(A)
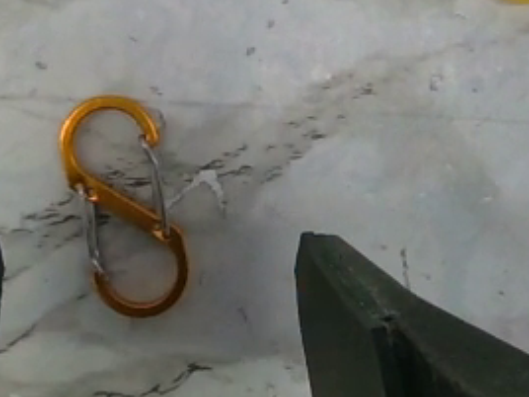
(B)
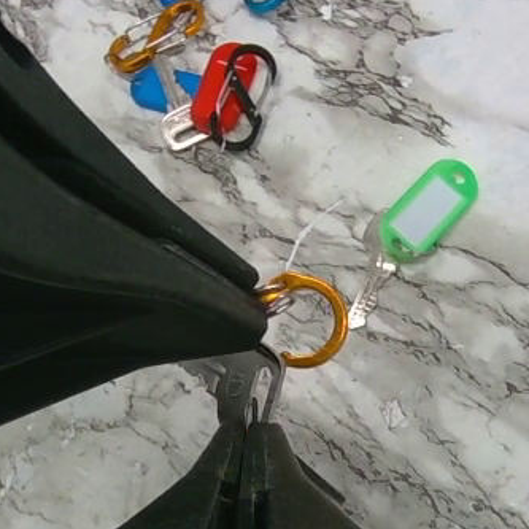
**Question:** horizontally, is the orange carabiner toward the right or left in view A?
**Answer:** left

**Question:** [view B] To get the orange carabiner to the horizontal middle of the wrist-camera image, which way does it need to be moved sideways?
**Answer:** right

